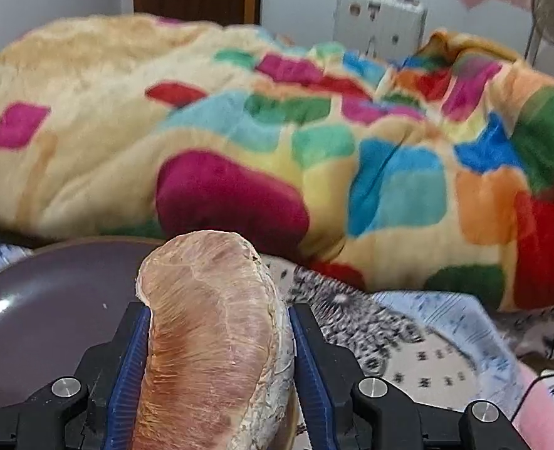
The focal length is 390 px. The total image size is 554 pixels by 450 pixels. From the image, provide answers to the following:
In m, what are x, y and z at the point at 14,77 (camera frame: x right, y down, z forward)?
(-0.424, -0.248, 0.499)

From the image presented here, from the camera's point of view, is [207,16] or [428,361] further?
[207,16]

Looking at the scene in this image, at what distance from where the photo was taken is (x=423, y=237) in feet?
1.27

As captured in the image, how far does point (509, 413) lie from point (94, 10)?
2.60 meters

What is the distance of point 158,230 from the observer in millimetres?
376

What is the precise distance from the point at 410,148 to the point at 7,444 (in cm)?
49.6

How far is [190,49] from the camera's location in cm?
72.3

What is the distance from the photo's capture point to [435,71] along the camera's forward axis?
86.0cm

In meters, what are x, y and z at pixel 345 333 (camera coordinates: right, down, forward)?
(0.038, 0.058, 0.201)

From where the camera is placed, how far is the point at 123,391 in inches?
3.04

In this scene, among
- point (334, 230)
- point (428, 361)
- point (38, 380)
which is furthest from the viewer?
point (334, 230)

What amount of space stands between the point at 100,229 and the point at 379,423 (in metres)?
0.37

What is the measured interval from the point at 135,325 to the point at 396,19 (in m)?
1.57

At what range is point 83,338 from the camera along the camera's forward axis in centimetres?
18.2

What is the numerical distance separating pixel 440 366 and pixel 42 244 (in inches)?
16.67

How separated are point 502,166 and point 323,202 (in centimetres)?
26.0

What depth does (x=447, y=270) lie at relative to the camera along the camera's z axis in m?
0.38

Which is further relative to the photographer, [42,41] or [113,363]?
[42,41]

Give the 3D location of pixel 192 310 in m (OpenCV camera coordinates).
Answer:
(-0.025, 0.026, 0.113)

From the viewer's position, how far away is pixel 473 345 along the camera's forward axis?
32.0cm

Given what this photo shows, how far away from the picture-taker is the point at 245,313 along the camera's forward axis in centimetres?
10.8

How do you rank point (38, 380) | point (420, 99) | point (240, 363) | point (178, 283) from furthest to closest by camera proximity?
point (420, 99)
point (38, 380)
point (178, 283)
point (240, 363)

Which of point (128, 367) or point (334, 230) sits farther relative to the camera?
point (334, 230)
